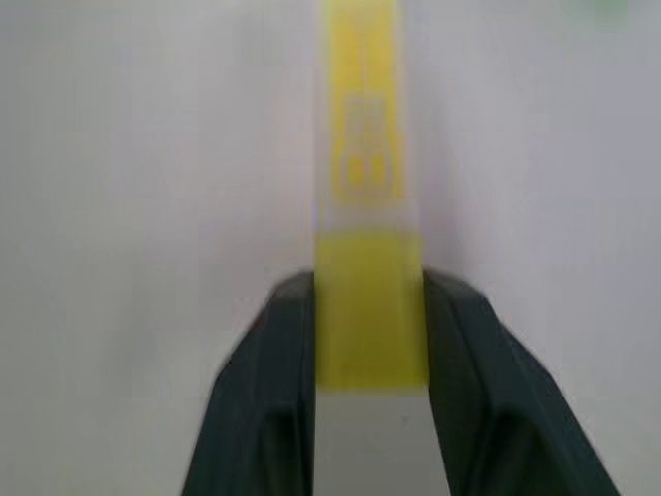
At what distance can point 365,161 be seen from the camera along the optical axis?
91 mm

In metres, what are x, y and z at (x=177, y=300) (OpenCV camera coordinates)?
(-0.040, 0.014, 0.110)

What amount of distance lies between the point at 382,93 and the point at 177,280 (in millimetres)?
73

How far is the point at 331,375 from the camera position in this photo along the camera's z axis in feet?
0.269

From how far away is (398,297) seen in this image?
8.5 cm

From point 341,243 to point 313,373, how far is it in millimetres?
28

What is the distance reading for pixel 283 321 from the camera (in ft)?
0.227

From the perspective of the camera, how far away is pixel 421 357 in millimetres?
82

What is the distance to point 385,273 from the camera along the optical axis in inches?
3.38

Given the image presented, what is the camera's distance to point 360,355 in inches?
3.26

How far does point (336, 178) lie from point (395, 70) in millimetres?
30

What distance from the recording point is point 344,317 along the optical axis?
84mm

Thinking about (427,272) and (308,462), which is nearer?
(308,462)

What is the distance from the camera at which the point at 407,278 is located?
0.280 ft

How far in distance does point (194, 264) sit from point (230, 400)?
0.062 meters

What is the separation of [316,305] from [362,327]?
0.010 metres

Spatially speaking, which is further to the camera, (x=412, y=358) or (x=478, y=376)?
(x=412, y=358)

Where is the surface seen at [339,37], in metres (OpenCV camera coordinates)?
(0.003, -0.050, 0.097)

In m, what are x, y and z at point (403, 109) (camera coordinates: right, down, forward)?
(0.018, -0.032, 0.093)
